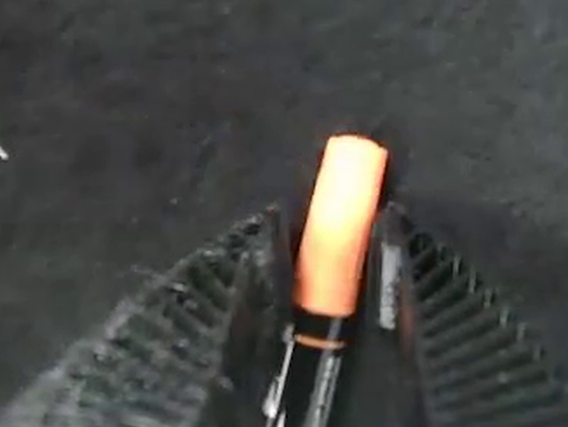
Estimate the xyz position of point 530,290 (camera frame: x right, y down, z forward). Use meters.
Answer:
(0.039, 0.012, 0.125)

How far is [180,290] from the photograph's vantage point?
0.110 meters

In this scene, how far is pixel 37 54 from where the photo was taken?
135 millimetres

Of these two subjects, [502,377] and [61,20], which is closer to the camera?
[502,377]

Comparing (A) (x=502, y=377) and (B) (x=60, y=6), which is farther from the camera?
(B) (x=60, y=6)

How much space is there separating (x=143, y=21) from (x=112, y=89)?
0.013 meters

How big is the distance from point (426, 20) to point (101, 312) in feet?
0.238

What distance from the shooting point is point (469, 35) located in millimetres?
122

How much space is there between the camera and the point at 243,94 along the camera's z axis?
5.11 inches

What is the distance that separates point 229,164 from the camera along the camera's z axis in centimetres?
13.1

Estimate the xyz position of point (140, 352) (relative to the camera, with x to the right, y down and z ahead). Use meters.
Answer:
(-0.018, 0.017, 0.102)

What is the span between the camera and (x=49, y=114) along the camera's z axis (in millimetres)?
136

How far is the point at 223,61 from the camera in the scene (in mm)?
130

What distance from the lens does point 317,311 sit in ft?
0.404

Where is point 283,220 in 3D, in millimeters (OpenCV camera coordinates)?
(0, 1, 121)

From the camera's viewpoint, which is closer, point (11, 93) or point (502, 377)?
point (502, 377)

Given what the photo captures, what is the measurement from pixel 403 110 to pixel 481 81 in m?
0.013

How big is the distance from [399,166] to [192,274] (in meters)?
0.038

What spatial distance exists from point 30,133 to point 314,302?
0.056m

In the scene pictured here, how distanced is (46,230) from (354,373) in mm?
57

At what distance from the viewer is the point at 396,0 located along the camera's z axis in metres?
0.124
